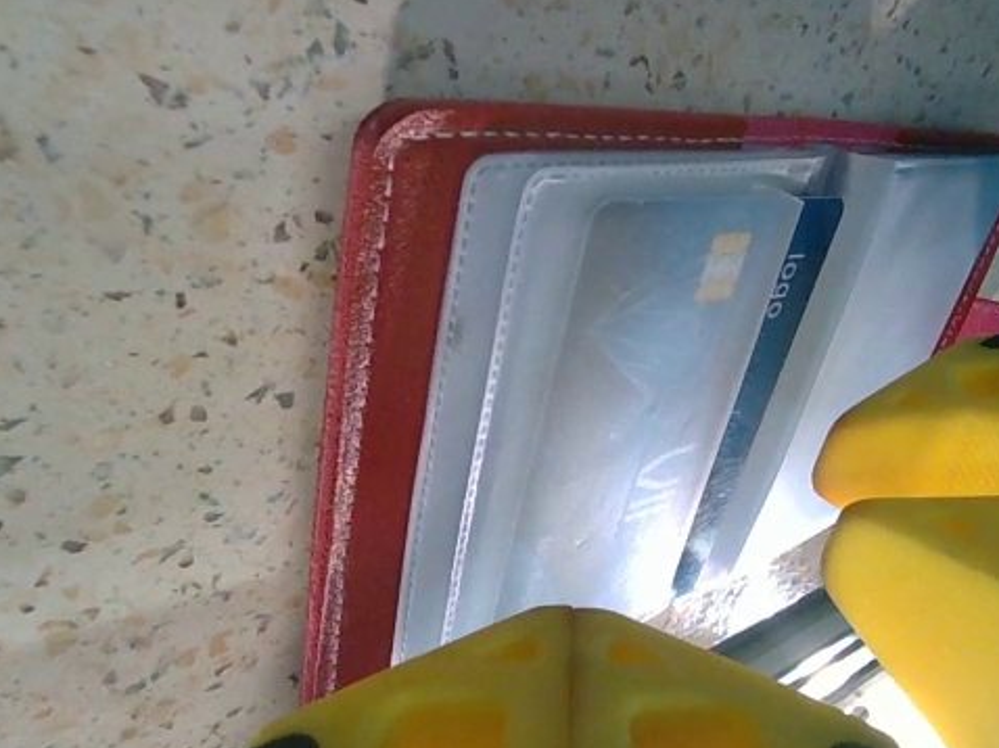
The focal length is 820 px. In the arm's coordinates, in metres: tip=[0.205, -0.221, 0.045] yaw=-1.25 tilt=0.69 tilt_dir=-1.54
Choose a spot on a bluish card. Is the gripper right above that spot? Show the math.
Bluish card: pixel (822, 214)
Going straight down, the gripper lands at: (444, 506)
Offset right in the picture ~ 0.070 m
Offset up in the picture ~ 0.022 m
Picture right, in the arm's axes = (cos(yaw), sin(yaw)) = (cos(-1.25), sin(-1.25)) = (0.315, -0.949)
Picture up, in the arm's axes = (-sin(yaw), cos(yaw)) = (0.949, 0.315)
Move = offset right * picture right + offset up * picture up = 0.070 * (0.315, -0.949) + 0.022 * (0.949, 0.315) = (0.043, -0.060) m
New position = tip + move = (0.205, -0.221) + (0.043, -0.060) = (0.248, -0.281) m
Length of the move = sqrt(0.043**2 + (-0.060)**2) = 0.074 m
Lined up (within 0.02 m)? 0.074 >= 0.02, so no
